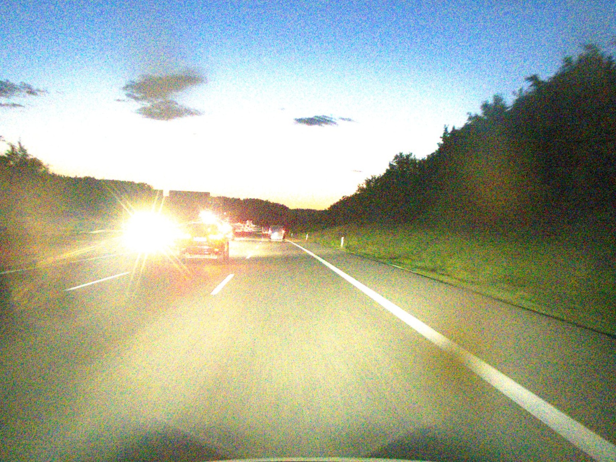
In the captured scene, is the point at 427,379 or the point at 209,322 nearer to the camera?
the point at 427,379

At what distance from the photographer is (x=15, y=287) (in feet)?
50.3

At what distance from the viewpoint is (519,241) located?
27372 millimetres

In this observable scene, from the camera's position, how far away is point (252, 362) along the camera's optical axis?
287 inches

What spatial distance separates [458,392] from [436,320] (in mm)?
4908

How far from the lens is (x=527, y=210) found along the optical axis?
32430 millimetres

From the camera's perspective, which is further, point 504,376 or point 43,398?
point 504,376

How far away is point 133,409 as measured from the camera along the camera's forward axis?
208 inches

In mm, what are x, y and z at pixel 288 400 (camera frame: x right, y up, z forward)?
(-176, -1483, 5724)

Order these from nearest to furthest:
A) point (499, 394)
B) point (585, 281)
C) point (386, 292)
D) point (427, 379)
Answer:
point (499, 394)
point (427, 379)
point (386, 292)
point (585, 281)

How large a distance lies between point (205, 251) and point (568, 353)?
17752mm

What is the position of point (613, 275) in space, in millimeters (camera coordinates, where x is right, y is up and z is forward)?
(8296, -1146, 17064)

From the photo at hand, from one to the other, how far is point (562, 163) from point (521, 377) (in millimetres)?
25790

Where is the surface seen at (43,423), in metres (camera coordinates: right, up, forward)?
(-2.08, -1.44, 4.85)

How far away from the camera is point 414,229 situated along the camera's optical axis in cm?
4803

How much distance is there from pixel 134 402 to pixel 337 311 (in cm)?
665

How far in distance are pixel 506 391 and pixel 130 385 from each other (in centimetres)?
367

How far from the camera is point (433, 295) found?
49.8 feet

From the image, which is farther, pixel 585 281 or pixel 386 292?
pixel 585 281

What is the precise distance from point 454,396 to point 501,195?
102 feet

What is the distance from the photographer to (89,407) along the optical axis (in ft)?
17.4

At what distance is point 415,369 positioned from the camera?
7036 mm

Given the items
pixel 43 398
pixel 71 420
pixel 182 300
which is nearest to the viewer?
pixel 71 420
